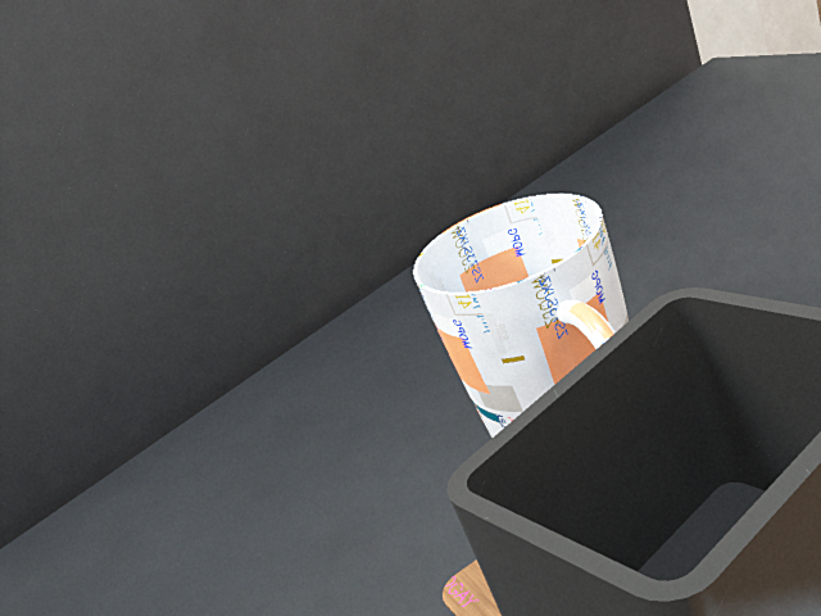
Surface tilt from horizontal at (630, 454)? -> Approx. 90 degrees.
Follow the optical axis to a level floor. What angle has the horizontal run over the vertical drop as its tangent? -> Approx. 65 degrees.
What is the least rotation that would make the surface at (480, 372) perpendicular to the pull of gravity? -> Approx. 87 degrees.
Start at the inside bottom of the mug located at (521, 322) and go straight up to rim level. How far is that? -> Approx. 104 millimetres.
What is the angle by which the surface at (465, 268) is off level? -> Approx. 88 degrees.
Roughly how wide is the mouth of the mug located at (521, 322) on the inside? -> Approx. 85 millimetres.
